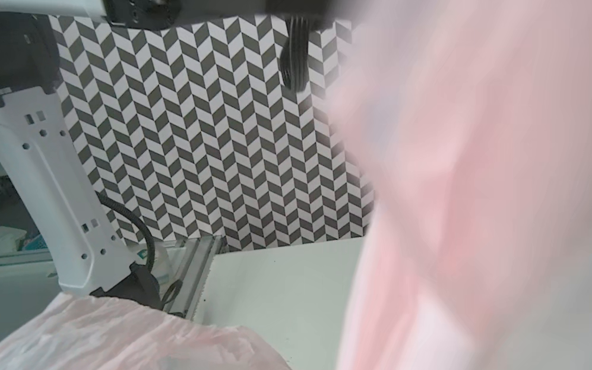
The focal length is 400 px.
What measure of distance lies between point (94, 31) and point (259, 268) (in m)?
0.433

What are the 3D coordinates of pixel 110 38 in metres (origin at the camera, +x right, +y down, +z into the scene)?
(-0.282, -0.208, 0.642)

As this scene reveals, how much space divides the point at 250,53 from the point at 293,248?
31.4cm

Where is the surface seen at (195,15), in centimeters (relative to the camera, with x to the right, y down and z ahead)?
(-2.7, -4.3, 11.3)

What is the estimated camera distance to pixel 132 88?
2.188 ft

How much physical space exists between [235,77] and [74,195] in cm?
32.6

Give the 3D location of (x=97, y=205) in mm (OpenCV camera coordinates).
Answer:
(-195, 22, 406)

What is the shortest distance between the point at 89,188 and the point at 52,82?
3.70 inches

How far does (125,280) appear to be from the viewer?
430mm

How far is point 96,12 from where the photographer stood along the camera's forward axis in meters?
0.249

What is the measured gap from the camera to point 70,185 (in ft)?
1.259

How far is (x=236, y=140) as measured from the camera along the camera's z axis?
2.246 ft

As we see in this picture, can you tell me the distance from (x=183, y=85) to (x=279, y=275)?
327mm

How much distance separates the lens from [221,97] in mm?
657

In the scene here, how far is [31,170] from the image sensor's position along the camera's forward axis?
0.362 meters

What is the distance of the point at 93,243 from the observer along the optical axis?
0.401 metres

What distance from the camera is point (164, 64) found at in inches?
25.52
